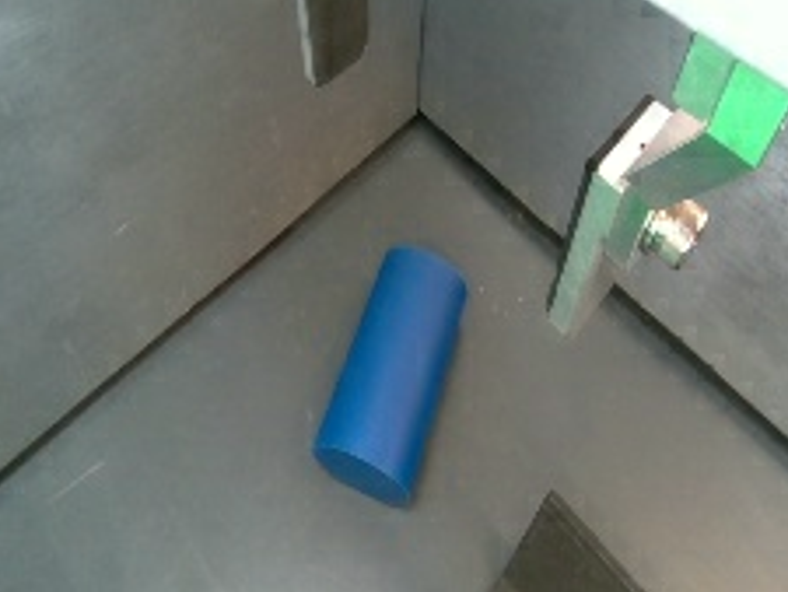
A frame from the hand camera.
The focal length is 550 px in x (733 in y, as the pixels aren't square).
[request] check: width of the peg < 10 cm? Answer yes or no.
[reply] Yes.
[request] What's the z-distance of the peg from the camera, in centimetres?
[reply] 27.9
